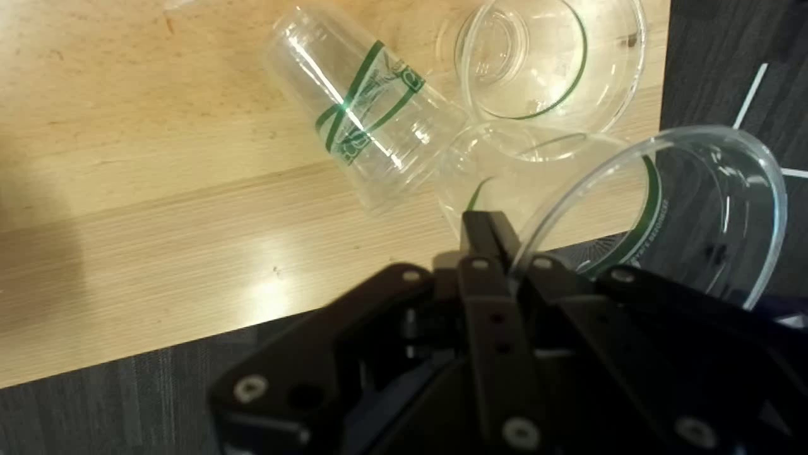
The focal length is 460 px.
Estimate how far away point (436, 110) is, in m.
0.34
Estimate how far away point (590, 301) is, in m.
0.10
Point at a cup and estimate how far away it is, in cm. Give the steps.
Location: (386, 122)
Opposite edges: (270, 38), (430, 173)
Span in the image = √((430 − 270)² + (173 − 38)²) = 209 px
Physical span ≈ 14.7 cm
Depth = focal length × physical span ÷ span in the image = 460 × 14.7 ÷ 209 = 32.4 cm
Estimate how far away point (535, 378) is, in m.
0.08
